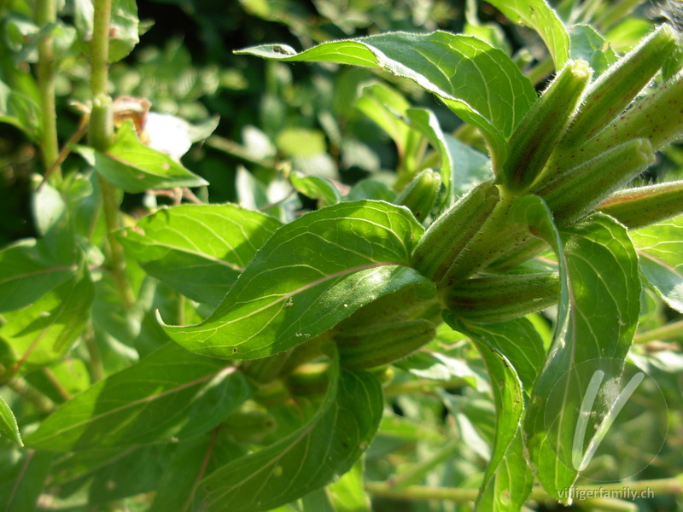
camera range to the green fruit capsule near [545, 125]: 0.176m.
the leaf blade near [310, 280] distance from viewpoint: 0.182m.
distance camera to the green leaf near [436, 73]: 0.185m.
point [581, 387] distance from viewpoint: 0.171m.
